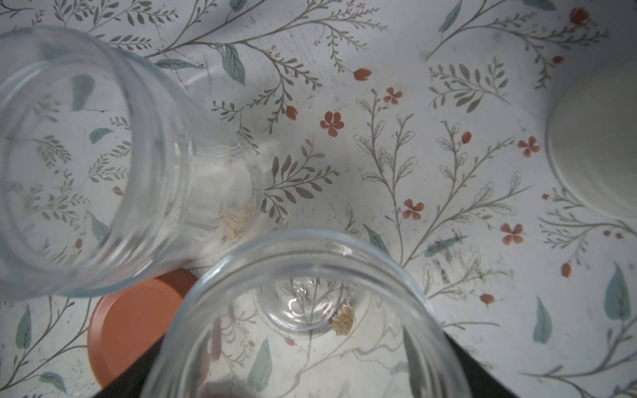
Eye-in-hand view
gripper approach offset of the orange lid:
4.0 centimeters
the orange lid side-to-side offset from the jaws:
Left by 12.1 centimeters
